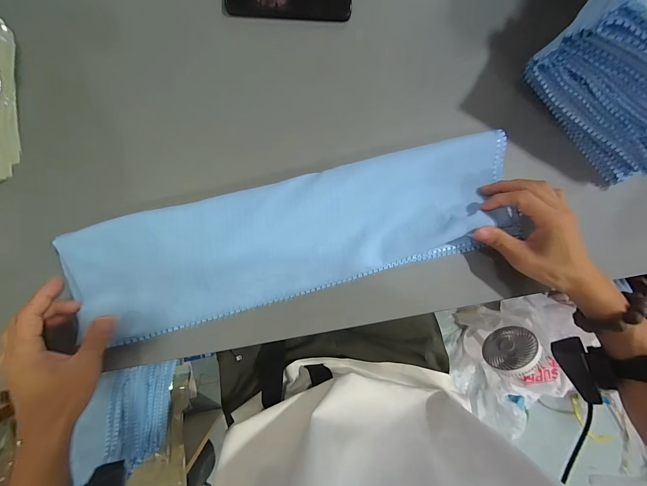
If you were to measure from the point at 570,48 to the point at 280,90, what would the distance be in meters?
0.359

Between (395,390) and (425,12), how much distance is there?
522 millimetres

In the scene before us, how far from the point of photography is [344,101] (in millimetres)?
432

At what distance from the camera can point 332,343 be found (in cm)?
43.5

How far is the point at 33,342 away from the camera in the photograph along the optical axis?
282 millimetres

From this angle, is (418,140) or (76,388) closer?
(76,388)

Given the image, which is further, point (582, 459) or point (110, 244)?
point (582, 459)

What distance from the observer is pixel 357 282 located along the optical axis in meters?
0.454

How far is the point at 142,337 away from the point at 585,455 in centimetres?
156.3

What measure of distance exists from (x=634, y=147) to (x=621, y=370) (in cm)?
26.3

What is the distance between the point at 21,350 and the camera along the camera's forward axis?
273 millimetres

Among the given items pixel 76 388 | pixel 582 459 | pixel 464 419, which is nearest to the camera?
pixel 76 388

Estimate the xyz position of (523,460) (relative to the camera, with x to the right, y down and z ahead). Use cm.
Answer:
(18.0, 19.5, 25.5)

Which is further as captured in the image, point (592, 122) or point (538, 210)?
point (592, 122)

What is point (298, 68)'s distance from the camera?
422 mm

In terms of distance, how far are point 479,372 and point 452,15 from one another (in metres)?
1.076

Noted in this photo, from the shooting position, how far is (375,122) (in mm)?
430

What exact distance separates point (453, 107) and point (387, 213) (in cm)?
19.2

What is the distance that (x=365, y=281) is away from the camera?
45.1cm

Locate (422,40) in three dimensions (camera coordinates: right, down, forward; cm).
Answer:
(14.2, -28.8, 40.5)

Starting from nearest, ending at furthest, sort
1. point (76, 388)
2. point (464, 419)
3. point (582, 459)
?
1. point (76, 388)
2. point (464, 419)
3. point (582, 459)

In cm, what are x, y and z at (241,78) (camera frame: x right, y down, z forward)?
(-11.7, -23.6, 40.5)

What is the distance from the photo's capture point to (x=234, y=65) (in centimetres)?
39.7
